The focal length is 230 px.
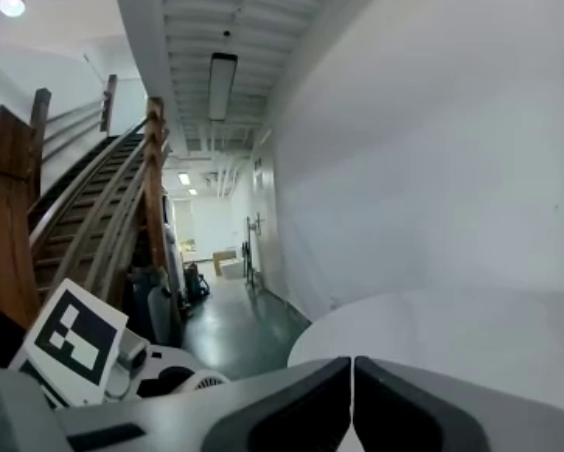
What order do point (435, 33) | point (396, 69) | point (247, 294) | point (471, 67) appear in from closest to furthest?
point (471, 67), point (435, 33), point (396, 69), point (247, 294)

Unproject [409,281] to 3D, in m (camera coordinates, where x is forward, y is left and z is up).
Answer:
(0.788, -0.476, -0.213)

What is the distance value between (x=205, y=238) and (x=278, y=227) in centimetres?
236.4

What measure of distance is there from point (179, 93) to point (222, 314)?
8.190ft

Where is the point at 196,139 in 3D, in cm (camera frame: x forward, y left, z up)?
(390.3, 142.8, 140.3)

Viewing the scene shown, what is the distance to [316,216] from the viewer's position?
1.589 m

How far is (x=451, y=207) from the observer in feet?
1.929

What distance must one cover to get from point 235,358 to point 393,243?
1.403 meters

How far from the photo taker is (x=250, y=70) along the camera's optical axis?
7.456ft

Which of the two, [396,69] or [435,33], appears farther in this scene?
[396,69]

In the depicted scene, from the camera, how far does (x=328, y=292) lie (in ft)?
4.928

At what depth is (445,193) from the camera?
0.609 metres

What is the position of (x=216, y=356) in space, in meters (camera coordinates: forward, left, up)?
(1.658, 0.528, -0.943)

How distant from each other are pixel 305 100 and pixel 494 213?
1544 mm

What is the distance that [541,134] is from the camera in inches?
12.25

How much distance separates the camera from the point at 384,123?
863 mm

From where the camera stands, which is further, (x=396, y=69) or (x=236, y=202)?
(x=236, y=202)

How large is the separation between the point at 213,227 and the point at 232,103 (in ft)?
7.315

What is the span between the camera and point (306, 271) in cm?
184.4

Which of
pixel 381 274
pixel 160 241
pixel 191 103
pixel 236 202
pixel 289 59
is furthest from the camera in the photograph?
pixel 236 202

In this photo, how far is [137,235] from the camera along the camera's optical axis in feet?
7.129

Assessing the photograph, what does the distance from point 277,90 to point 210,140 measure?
1777mm

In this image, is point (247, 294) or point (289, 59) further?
point (247, 294)
